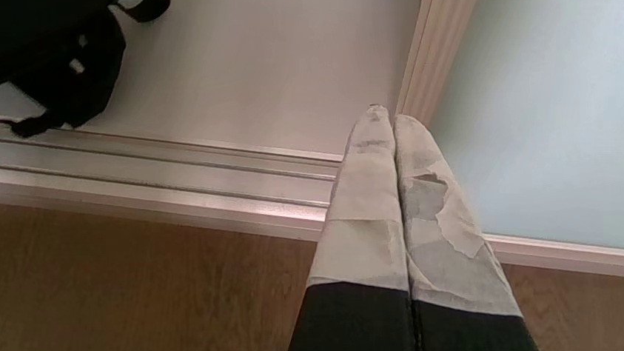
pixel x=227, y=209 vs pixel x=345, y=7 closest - Pixel x=227, y=209.
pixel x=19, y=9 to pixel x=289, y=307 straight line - 486 millimetres.
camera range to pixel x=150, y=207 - 678 millimetres.
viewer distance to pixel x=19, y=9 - 525 millimetres.
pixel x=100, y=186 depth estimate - 679 millimetres.
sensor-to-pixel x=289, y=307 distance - 675 millimetres.
